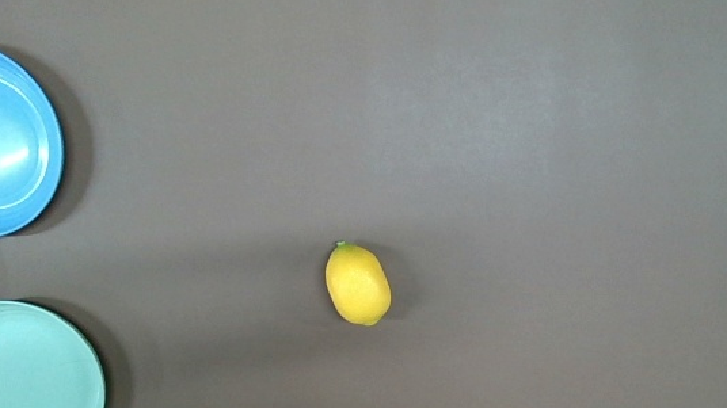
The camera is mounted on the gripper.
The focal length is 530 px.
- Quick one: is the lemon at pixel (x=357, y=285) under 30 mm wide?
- no
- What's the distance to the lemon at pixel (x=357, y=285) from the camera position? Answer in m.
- 0.523 m
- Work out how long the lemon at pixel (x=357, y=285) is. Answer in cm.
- 9.3 cm
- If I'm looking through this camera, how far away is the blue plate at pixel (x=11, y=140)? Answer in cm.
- 54.3 cm
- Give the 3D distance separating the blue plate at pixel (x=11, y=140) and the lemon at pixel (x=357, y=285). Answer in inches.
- 15.5 in
